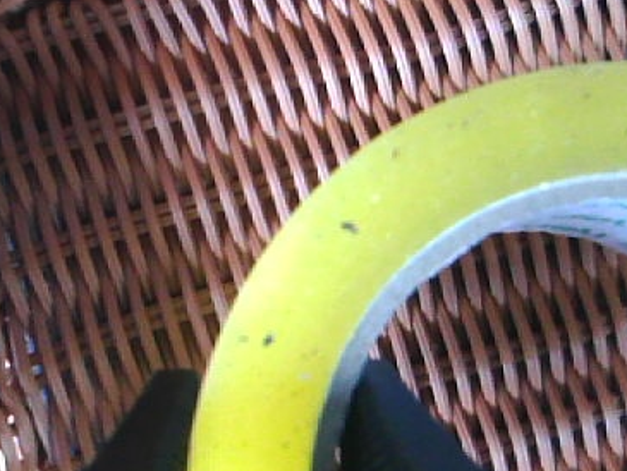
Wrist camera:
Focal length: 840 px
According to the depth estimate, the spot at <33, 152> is 7.3 in from the camera.
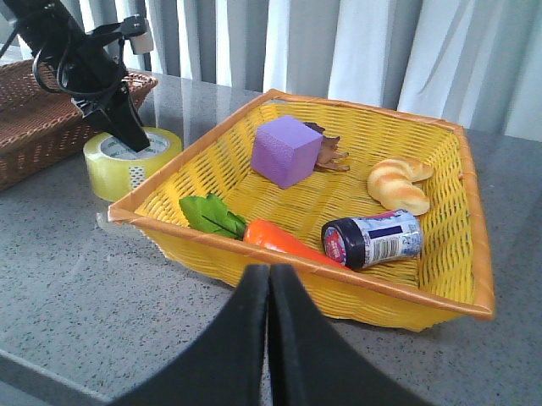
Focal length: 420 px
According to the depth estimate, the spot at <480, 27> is 26.1 in from the camera.
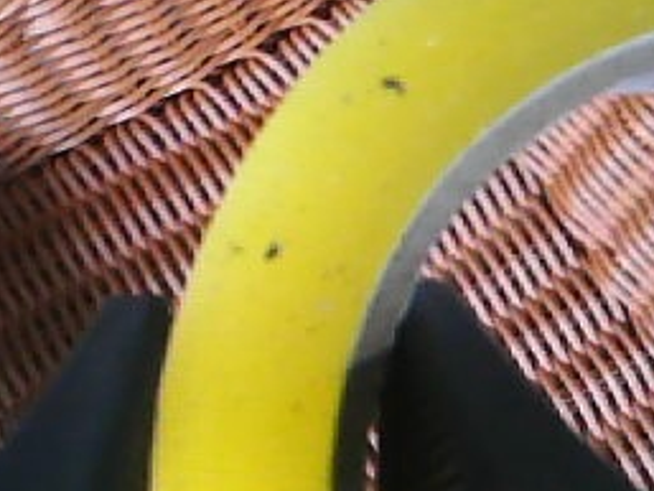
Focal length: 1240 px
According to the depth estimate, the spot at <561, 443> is 3.4 in from the camera.
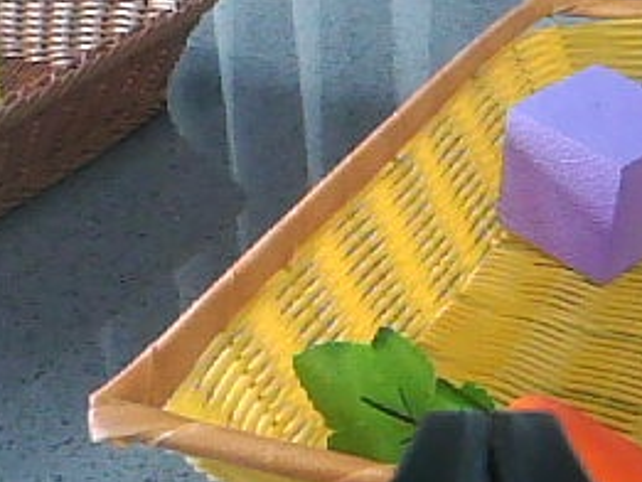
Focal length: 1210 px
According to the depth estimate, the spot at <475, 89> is 21.0 in from the camera.
